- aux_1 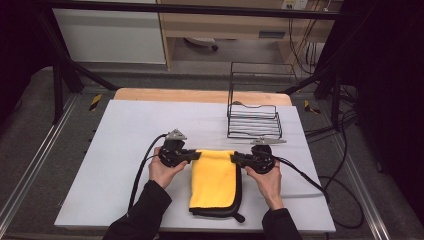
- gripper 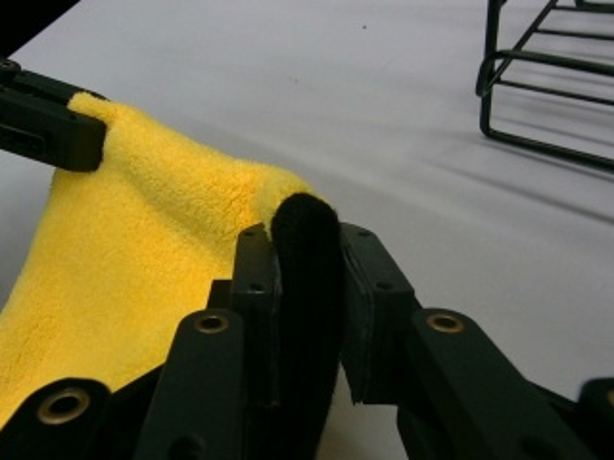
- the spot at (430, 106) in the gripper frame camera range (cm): 23.2
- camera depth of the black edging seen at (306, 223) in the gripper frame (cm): 8.9
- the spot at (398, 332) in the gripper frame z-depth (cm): 7.5
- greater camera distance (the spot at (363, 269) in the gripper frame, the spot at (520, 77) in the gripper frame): spot at (520, 77) in the gripper frame
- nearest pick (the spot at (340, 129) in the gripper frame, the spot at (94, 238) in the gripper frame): spot at (94, 238) in the gripper frame
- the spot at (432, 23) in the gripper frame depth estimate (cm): 27.2
